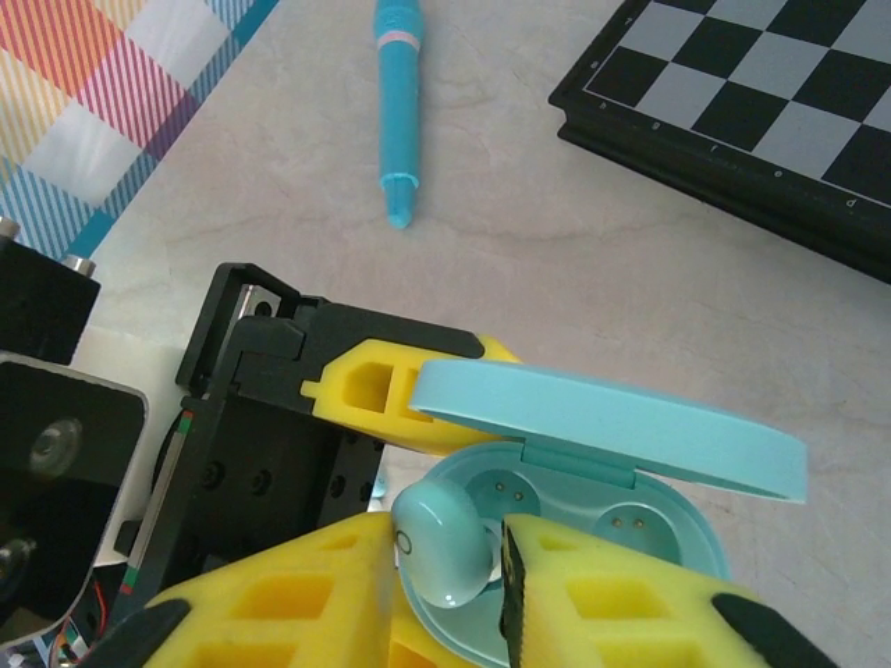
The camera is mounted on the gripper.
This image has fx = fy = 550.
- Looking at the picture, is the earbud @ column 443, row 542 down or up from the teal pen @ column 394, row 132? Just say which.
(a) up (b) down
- b
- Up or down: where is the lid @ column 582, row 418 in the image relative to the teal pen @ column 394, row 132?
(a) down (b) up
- a
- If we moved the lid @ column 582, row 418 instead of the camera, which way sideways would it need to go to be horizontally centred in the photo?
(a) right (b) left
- b
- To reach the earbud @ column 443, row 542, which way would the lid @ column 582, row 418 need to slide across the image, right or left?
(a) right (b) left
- b
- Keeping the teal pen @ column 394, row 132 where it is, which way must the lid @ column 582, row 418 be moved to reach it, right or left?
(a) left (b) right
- a
